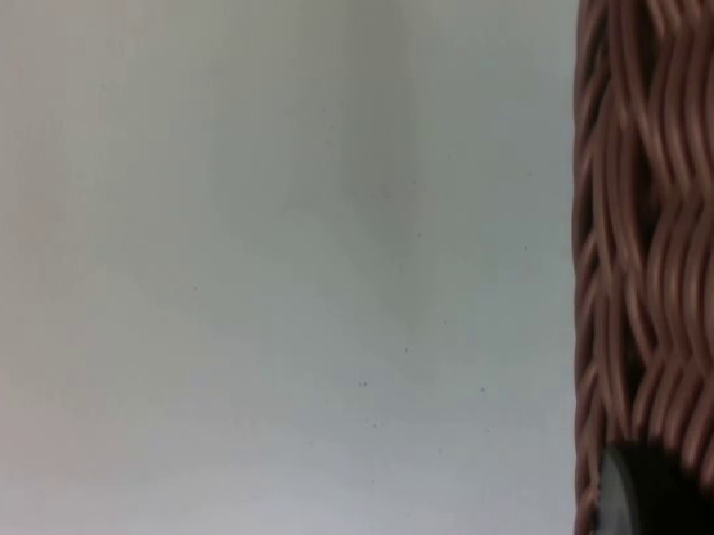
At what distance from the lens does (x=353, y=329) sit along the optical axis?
347mm

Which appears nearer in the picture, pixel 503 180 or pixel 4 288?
pixel 4 288

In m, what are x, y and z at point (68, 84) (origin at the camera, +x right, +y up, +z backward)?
(-0.107, 0.068, -0.301)

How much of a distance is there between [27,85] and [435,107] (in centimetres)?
17.5

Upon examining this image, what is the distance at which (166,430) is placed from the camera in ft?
1.015

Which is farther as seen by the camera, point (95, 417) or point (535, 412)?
point (535, 412)

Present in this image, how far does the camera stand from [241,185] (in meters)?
0.329

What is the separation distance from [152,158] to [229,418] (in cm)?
10.8

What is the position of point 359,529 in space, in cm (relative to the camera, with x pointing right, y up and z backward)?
(0.1, -11.4, -34.3)

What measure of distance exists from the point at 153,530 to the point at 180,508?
1.2 cm

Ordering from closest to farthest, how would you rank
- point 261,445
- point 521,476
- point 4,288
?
point 4,288
point 261,445
point 521,476

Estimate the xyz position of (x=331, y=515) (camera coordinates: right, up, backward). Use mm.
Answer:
(-11, -106, -338)

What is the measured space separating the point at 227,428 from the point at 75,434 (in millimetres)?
57

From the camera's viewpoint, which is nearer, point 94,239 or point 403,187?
point 94,239

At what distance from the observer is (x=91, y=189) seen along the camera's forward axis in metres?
0.303

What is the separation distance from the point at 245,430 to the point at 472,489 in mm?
116

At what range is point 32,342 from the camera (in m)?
0.291

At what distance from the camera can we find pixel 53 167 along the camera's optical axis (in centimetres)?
29.7

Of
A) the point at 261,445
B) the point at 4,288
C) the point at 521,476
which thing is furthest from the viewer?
the point at 521,476

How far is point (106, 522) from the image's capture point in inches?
11.73

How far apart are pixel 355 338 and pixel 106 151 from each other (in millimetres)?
128

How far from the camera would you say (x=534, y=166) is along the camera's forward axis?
0.396 meters

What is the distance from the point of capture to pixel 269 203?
13.13 inches
